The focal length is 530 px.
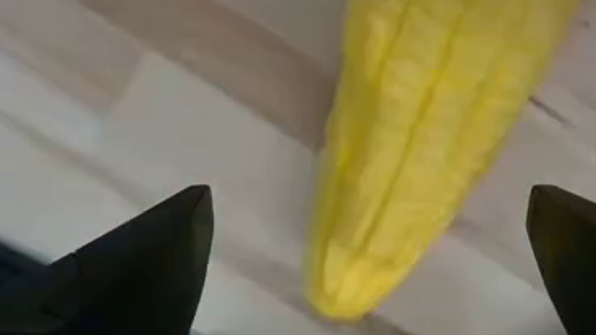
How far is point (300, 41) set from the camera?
136 millimetres

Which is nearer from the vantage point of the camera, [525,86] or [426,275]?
[525,86]

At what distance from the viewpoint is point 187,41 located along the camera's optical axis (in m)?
0.141

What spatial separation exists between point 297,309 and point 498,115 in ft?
0.409

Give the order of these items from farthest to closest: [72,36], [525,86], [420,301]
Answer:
1. [420,301]
2. [72,36]
3. [525,86]

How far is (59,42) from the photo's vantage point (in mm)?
148

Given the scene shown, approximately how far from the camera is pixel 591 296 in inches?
3.34

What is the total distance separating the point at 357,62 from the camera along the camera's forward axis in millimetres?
105

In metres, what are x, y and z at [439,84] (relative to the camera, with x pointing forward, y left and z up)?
(0.097, -0.027, 0.016)

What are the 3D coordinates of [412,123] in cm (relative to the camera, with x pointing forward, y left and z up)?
(10.3, -2.3, 0.9)

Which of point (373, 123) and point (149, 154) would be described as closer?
point (373, 123)

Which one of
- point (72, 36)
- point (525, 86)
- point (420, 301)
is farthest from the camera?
point (420, 301)

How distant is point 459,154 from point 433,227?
0.024 meters

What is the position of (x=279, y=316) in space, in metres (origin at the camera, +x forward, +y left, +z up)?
(0.204, 0.006, -0.055)

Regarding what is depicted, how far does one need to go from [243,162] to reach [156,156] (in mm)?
28

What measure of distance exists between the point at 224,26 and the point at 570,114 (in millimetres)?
95

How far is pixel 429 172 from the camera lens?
110 mm

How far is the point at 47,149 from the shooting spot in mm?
172

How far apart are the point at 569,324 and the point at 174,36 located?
0.113 m

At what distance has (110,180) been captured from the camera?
0.176m

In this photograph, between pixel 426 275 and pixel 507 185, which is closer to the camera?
pixel 507 185

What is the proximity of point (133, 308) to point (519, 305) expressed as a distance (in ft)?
0.483

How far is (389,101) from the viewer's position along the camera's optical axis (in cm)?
10.1
